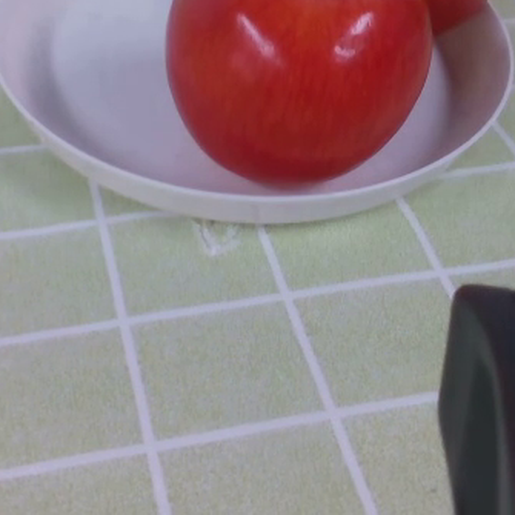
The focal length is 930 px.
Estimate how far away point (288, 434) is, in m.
0.238
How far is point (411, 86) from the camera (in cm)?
27.1
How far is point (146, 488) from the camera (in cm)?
22.7
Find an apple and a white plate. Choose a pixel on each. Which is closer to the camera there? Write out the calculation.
Apple: at (300, 29), depth: about 25.2 cm
White plate: at (77, 19), depth: about 36.7 cm
Comparison: 25.2 < 36.7
Closer: apple
